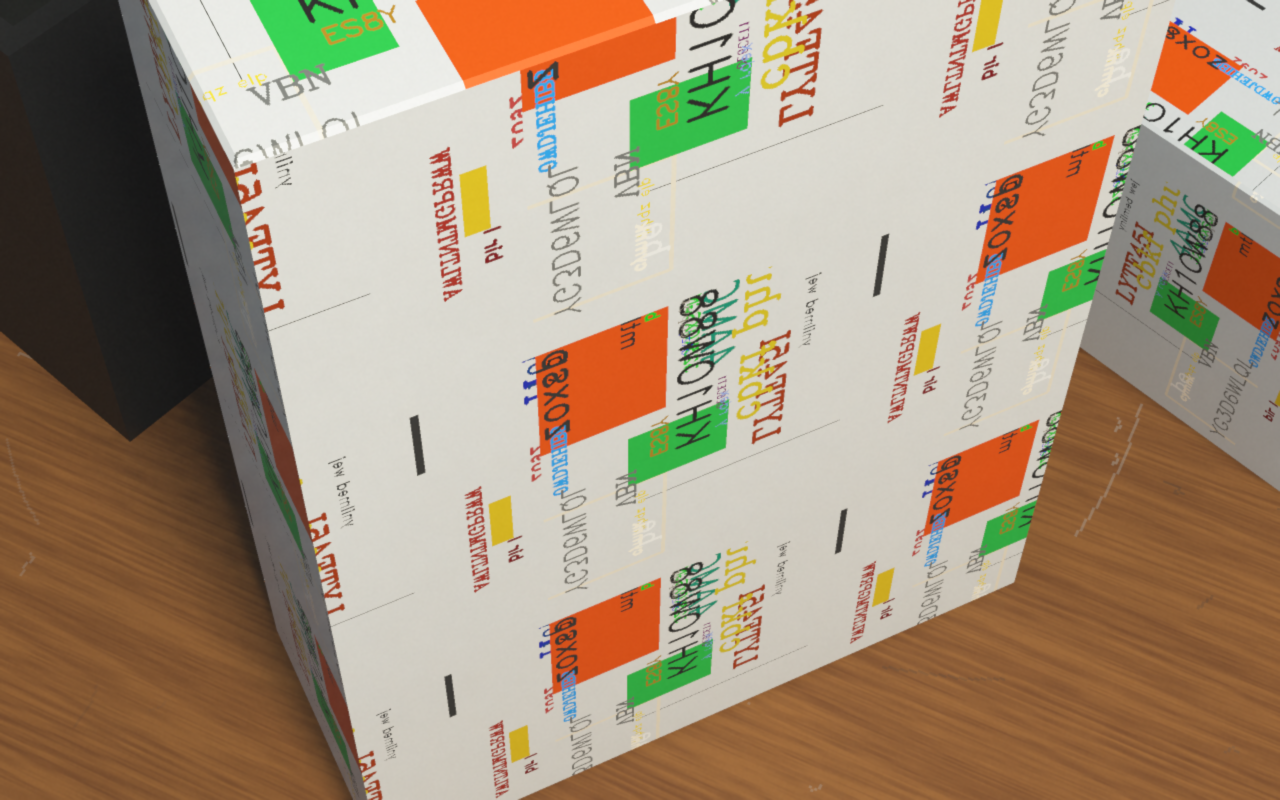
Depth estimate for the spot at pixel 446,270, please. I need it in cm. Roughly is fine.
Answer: Close to 31 cm.
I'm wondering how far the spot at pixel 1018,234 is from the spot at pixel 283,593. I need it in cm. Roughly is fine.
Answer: 15 cm
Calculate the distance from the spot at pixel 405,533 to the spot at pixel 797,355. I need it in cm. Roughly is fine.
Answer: Roughly 7 cm in a straight line.
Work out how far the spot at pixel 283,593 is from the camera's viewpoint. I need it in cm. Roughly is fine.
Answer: Depth: 42 cm.
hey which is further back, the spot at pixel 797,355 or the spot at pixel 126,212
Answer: The spot at pixel 126,212 is the more distant one.
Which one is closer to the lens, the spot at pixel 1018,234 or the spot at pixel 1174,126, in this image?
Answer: The spot at pixel 1018,234 is closer.
